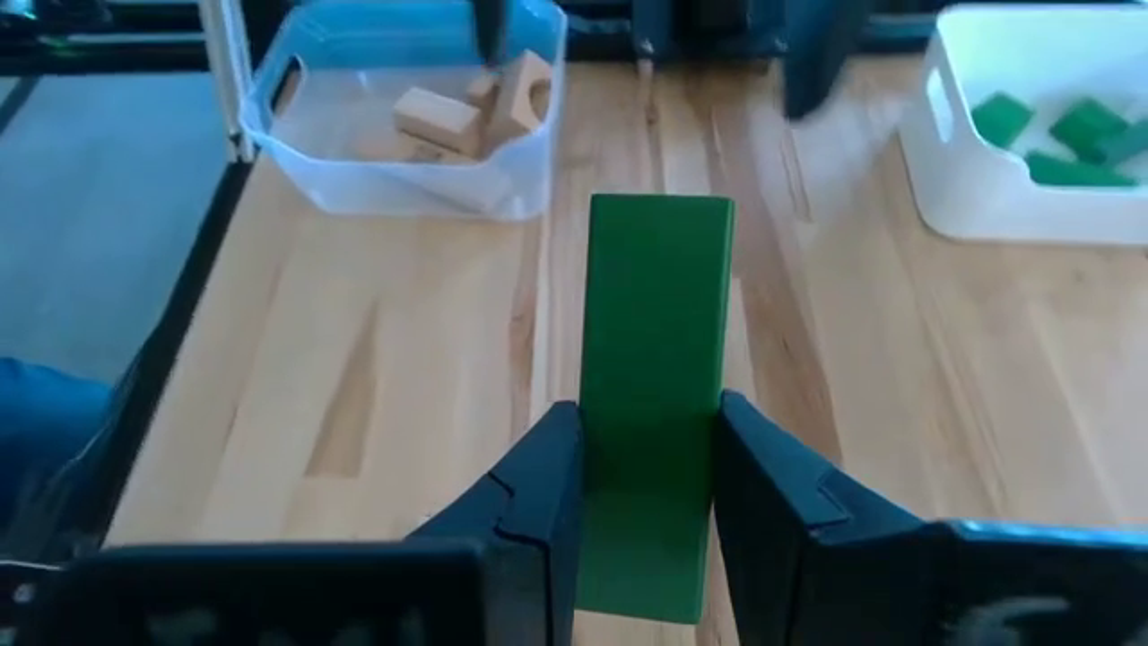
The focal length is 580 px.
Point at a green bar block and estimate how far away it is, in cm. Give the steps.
Pixel: (1089, 122)
Opposite edges: (1073, 149), (1105, 106)
Size in pixels = sqrt((1105 - 1073)^2 + (149 - 106)^2) = 54 px
True size ≈ 3.7 cm
Depth = focal length * true size / size in pixels = 580 * 3.7 / 54 = 39.7 cm
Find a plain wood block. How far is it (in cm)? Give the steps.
Pixel: (436, 117)
Opposite edges: (431, 140), (448, 97)
Size in pixels = sqrt((448 - 431)^2 + (140 - 97)^2) = 46 px
True size ≈ 3.6 cm
Depth = focal length * true size / size in pixels = 580 * 3.6 / 46 = 45.4 cm
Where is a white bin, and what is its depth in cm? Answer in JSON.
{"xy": [1053, 54], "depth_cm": 40.9}
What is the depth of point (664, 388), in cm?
10.1
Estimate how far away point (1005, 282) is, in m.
0.38
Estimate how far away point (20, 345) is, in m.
0.41
